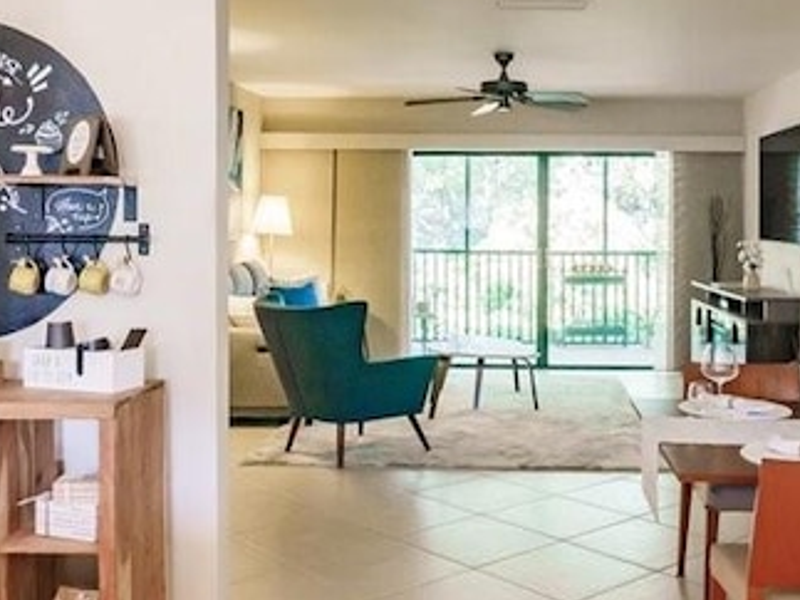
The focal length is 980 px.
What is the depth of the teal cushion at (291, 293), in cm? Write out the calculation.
Edges: (263, 299), (319, 294)
Real size ≈ 39.6 cm
Size in pixels = √((319 - 263)² + (299 - 294)²) = 56 px
Depth = focal length · real size / size in pixels = 980 · 39.6 / 56 = 693.0 cm
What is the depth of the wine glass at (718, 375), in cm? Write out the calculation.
Edges: (728, 342), (715, 408)
Real size ≈ 21.3 cm
Size in pixels = √((728 - 715)² + (408 - 342)²) = 67 px
Depth = focal length · real size / size in pixels = 980 · 21.3 / 67 = 311.6 cm
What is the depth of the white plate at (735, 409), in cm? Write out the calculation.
Edges: (679, 403), (792, 412)
Real size ≈ 36.3 cm
Size in pixels = √((792 - 679)² + (412 - 403)²) = 113 px
Depth = focal length · real size / size in pixels = 980 · 36.3 / 113 = 314.8 cm
